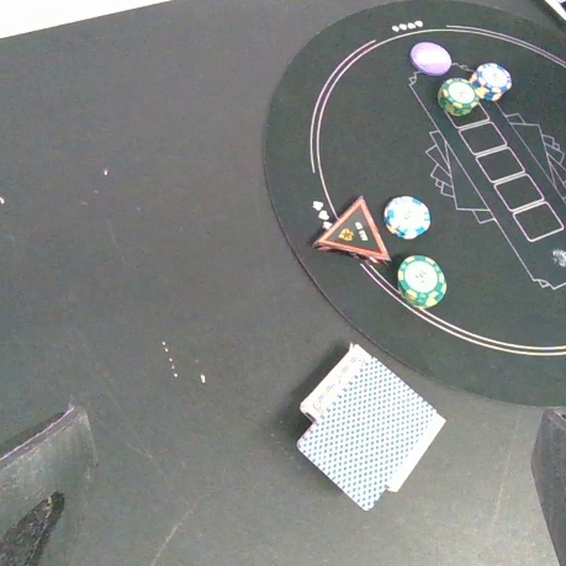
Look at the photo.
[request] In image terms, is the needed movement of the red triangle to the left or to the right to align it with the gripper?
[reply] left
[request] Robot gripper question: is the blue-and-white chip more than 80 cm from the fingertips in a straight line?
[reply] No
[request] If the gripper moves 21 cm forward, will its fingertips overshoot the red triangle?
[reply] No
